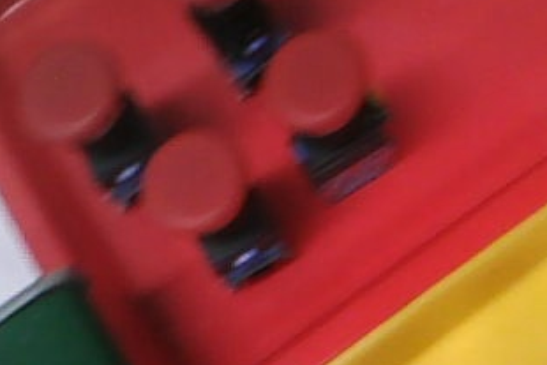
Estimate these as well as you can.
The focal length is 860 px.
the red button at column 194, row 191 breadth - 35 mm
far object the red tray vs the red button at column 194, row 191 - The red tray
